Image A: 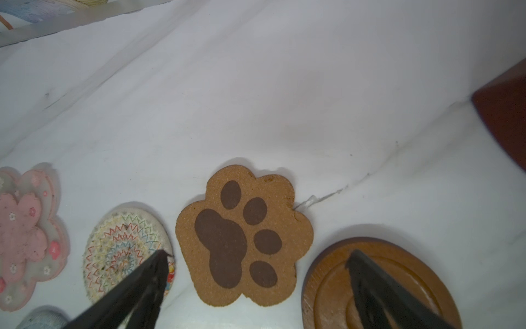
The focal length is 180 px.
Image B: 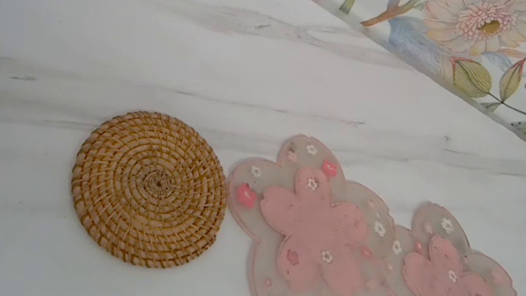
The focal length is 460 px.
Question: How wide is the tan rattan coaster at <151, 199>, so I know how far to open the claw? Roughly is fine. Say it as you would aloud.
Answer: ten centimetres

